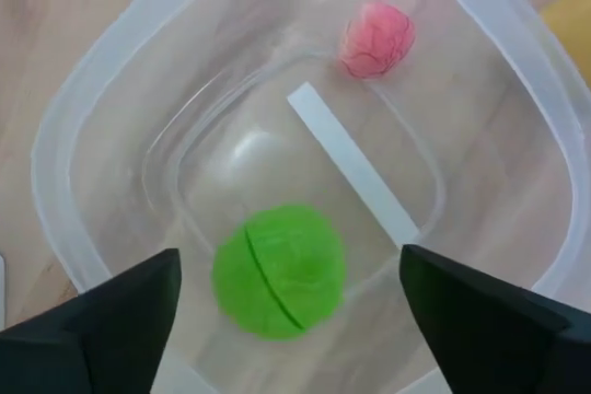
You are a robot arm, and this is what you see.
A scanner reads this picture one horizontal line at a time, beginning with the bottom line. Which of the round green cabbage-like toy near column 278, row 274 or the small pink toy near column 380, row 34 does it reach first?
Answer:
the round green cabbage-like toy
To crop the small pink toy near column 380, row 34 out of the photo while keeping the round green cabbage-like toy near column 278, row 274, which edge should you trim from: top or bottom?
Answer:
top
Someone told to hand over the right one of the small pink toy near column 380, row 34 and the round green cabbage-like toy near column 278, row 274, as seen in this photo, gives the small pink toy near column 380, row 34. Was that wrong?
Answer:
no
